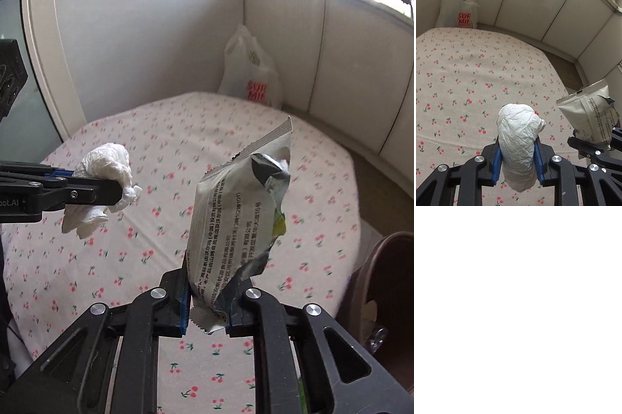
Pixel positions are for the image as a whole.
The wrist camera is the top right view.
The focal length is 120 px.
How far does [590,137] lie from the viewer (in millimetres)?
138

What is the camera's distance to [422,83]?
21.3 centimetres

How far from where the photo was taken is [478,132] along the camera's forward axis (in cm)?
21.2

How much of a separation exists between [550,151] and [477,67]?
27.6 cm

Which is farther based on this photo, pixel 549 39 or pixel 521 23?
pixel 549 39

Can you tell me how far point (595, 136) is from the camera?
13.4 centimetres

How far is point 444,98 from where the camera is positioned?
21.8 cm

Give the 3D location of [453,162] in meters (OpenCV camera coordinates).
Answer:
(-0.108, 0.097, 0.166)

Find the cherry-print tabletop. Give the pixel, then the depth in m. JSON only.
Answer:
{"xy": [440, 93], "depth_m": 0.221}

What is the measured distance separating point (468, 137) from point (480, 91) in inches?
4.12

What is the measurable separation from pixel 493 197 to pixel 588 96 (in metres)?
0.21

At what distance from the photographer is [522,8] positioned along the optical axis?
0.69m

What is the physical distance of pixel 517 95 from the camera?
292 mm

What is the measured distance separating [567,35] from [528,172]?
105.6 centimetres

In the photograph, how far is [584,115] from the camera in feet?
0.46

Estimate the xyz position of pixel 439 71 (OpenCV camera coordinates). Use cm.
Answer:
(-18.9, -7.7, 24.6)

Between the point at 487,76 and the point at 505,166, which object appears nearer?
the point at 505,166

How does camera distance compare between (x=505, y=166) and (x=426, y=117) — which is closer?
(x=505, y=166)
